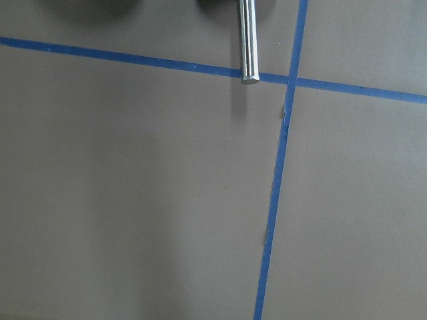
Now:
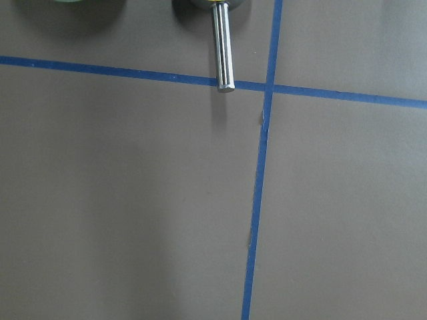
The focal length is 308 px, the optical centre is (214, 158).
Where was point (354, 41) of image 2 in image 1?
[382, 35]
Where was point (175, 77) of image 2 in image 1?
[195, 66]
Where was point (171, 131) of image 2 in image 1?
[189, 122]
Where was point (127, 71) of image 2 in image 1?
[146, 59]
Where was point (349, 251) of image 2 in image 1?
[367, 251]
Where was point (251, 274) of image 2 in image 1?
[266, 271]
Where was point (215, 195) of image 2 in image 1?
[232, 190]
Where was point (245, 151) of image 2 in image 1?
[265, 145]
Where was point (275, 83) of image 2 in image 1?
[298, 76]
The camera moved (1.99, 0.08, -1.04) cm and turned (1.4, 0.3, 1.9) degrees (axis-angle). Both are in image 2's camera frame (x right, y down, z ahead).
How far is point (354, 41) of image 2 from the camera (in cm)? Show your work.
Match in image 1: (382, 35)
Lens distortion: small
Without the rotation = (382, 35) rotated by (-1.4, -0.3, -1.9) degrees = (374, 39)
Shift in x = 374 − 354 = 20 px
Pixels from centre = 374 − 214 = 160 px
Depth = (focal length × move right − pixels from centre × move ahead) / shift = (308 × 1.99 − 160 × (-1.04)) / 20 = (612.92 − (-166.4)) / 20 = 779.32 / 20 = 39.0 cm
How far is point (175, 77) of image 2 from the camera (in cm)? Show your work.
Match in image 1: (195, 66)
Lens distortion: small
Without the rotation = (195, 66) rotated by (-1.4, -0.3, -1.9) degrees = (191, 75)
Shift in x = 191 − 175 = 16 px
Pixels from centre = 191 − 214 = -23 px
Depth = (focal length × move right − pixels from centre × move ahead) / shift = (308 × 1.99 − (-23) × (-1.04)) / 16 = (612.92 − 23.92) / 16 = 589 / 16 = 36.8 cm
